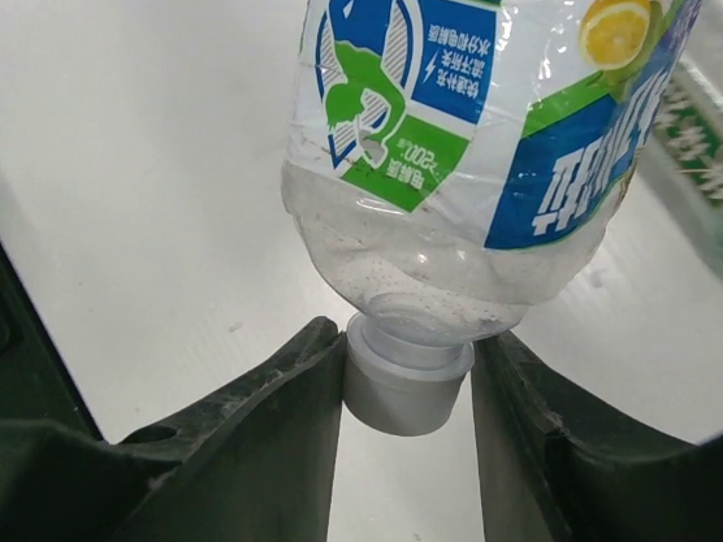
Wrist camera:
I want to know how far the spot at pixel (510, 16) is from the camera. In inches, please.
3 in
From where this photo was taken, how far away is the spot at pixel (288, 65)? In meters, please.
0.33 m
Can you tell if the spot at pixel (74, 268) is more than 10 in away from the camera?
yes
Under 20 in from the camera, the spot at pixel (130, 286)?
yes
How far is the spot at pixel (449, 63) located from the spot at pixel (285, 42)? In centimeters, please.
28 cm
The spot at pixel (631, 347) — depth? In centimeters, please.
28 cm
